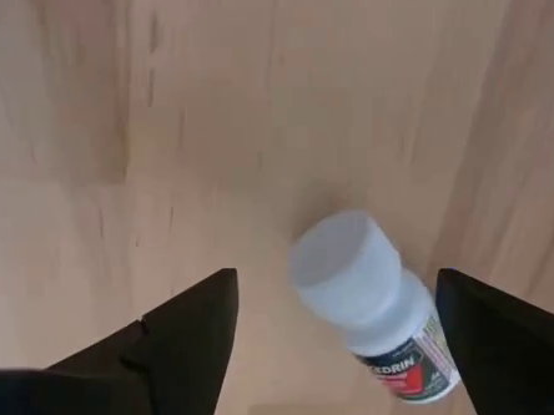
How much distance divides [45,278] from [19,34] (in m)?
0.080

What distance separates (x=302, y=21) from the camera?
116mm

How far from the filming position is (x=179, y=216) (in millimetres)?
139

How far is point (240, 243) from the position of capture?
14.6 centimetres

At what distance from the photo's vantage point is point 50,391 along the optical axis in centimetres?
4.0

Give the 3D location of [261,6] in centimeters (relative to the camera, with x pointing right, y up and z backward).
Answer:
(-0.4, 5.6, -11.4)

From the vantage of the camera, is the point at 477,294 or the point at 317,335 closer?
the point at 477,294

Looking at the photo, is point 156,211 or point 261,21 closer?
point 261,21

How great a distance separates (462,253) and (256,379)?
0.101m

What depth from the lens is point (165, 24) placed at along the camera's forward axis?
0.114 metres

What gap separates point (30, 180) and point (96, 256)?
32 mm

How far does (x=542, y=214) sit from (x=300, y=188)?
0.312 ft

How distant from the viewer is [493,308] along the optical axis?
0.077m

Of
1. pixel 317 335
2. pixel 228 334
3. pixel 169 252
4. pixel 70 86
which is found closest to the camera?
pixel 228 334

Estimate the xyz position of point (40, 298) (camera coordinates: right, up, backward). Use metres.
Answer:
(-0.085, -0.033, -0.149)

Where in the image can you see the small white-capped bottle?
[369,303]

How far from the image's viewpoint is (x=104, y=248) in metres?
0.143

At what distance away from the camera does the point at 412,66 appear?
0.123 m
